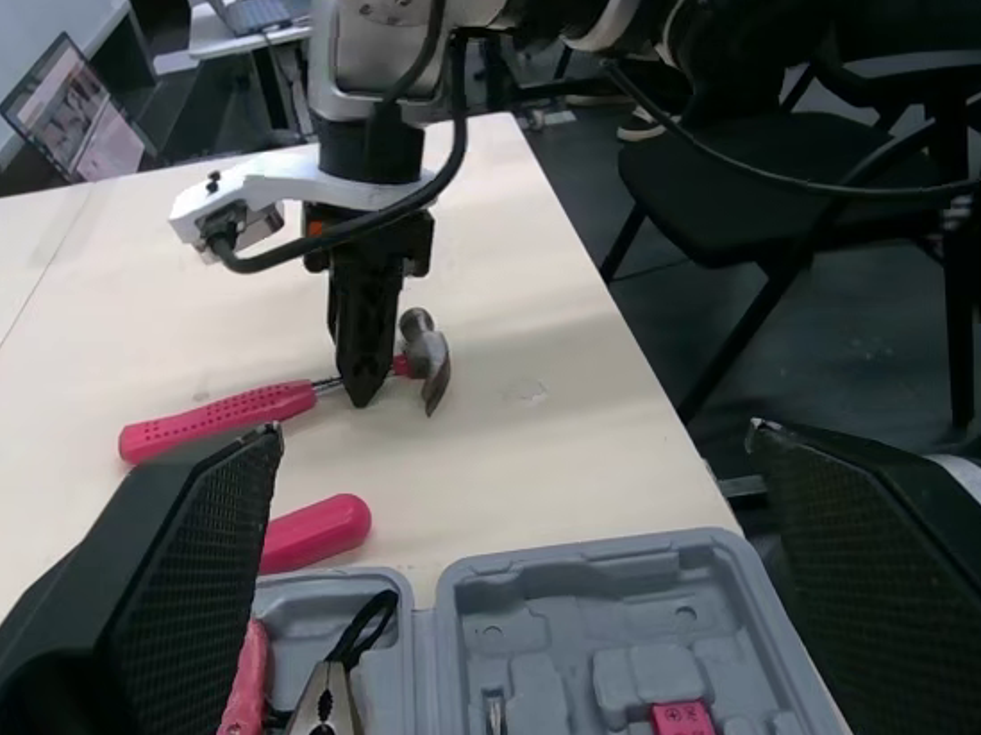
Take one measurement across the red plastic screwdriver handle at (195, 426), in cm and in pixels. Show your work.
Real size ≈ 10.1 cm
Edge pixels: (118, 449), (313, 391)
Size in the image = √((313 - 118)² + (449 - 391)²) = 203 px
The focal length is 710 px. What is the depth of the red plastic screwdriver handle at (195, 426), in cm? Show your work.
Distance from the camera = focal length · real size / size in the image = 710 · 10.1 / 203 = 35.3 cm
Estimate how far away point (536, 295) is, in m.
0.42
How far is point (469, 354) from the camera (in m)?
0.39
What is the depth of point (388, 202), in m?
0.30
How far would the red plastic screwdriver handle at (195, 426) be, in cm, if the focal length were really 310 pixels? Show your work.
Distance from the camera = focal length · real size / size in the image = 310 · 10.1 / 203 = 15.4 cm
